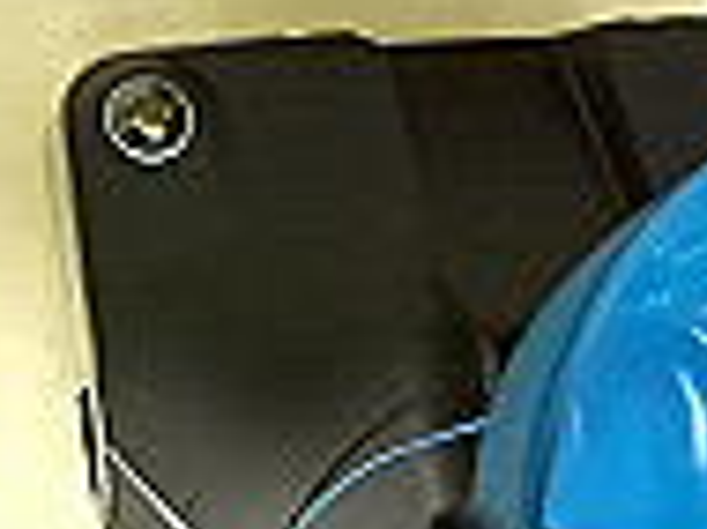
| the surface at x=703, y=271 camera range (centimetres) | 17.1 |
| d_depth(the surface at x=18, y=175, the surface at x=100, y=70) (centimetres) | 25.9 |
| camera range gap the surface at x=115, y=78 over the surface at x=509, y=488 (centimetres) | 28.8 |
